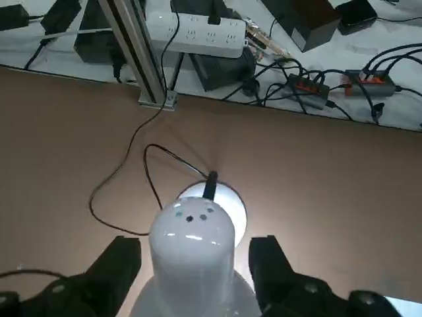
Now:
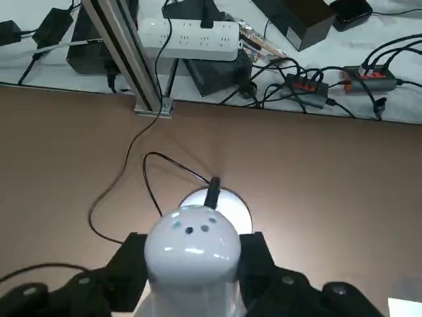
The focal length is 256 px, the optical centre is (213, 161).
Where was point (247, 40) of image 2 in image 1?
[253, 38]
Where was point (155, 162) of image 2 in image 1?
[155, 153]
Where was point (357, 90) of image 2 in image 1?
[357, 94]
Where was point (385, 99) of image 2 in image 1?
[383, 104]
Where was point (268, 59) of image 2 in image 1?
[272, 58]
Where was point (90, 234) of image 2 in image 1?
[91, 220]
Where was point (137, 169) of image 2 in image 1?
[138, 160]
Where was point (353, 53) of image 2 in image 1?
[355, 57]
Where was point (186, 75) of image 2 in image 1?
[191, 69]
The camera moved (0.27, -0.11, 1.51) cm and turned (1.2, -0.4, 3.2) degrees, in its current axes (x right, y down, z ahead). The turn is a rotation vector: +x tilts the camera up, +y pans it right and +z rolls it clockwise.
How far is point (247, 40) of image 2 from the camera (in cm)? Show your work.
In image 1: (253, 38)
Lens distortion: small
Corrected for the turn = (253, 38) rotated by (-1.2, 0.4, -3.2) degrees = (248, 42)
Parallax in y = 42 − 40 = 2 px, too small to triangulate
Estimated depth ≈ 61.1 cm
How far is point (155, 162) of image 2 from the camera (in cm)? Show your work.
In image 1: (155, 153)
Lens distortion: small
Corrected for the turn = (155, 153) rotated by (-1.2, 0.4, -3.2) degrees = (157, 162)
Parallax in x = 157 − 155 = 2 px, too small to triangulate
Estimated depth ≈ 51.3 cm
